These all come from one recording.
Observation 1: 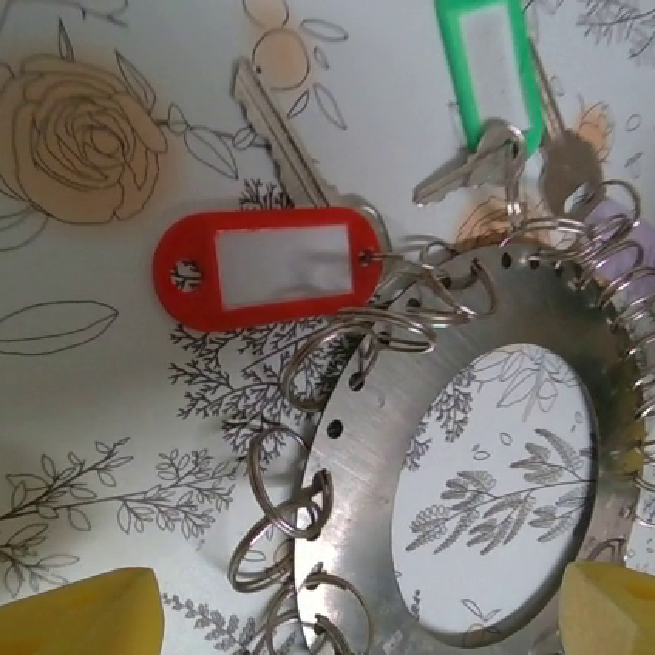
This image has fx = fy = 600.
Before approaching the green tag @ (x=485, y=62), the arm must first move 0.031 m to the right and 0.076 m up.
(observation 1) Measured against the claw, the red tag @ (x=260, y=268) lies left.
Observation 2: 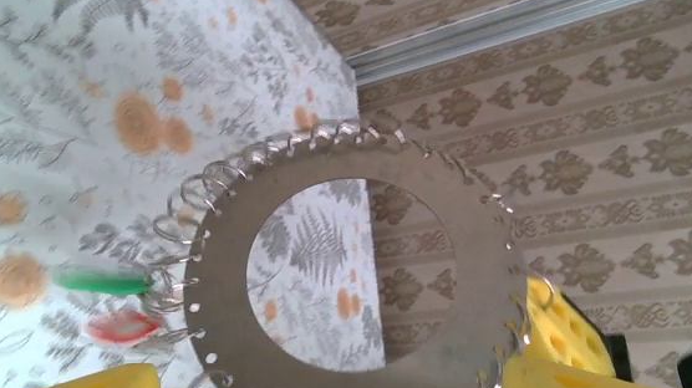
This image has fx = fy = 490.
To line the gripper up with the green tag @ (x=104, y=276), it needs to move 0.139 m to the left.
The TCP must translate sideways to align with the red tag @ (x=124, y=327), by 0.128 m to the left.
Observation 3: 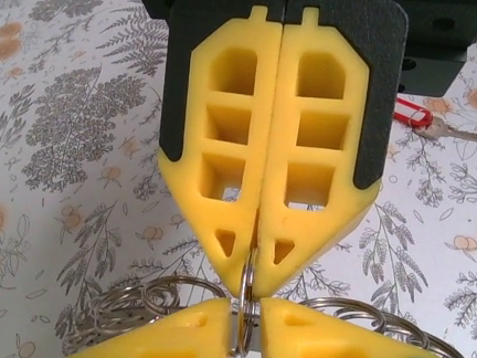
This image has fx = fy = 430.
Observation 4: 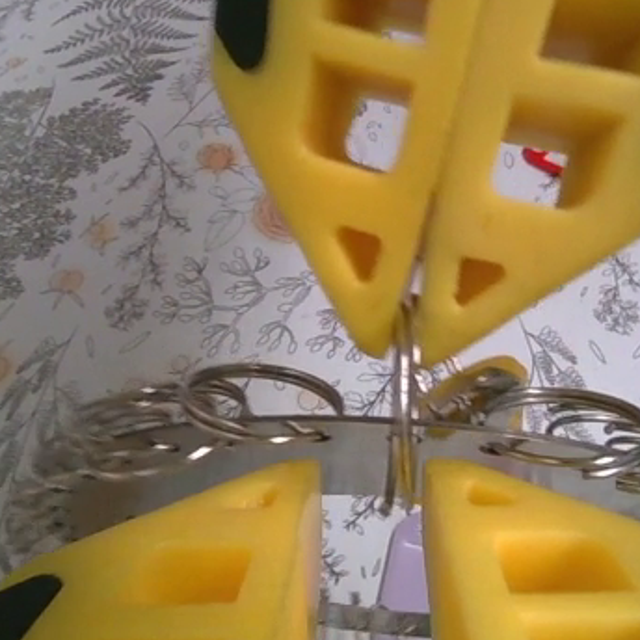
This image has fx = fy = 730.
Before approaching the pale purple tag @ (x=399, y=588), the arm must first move 0.011 m to the right and 0.131 m down.
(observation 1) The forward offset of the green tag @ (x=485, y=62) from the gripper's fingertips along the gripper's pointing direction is 0.096 m.
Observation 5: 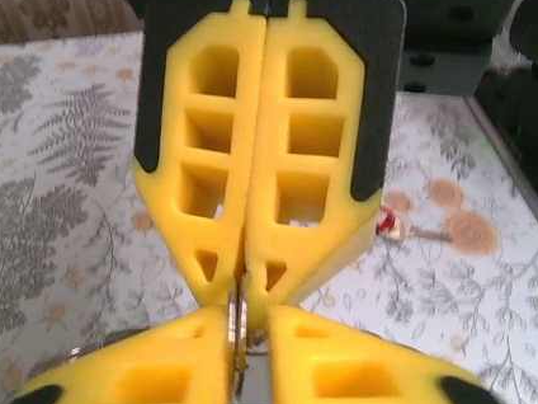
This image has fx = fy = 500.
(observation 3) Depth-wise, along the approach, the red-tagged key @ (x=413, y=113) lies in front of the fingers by 0.256 m.
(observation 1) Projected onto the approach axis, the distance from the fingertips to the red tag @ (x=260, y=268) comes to 0.044 m.
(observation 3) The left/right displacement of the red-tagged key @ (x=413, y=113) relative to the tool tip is 0.138 m to the right.
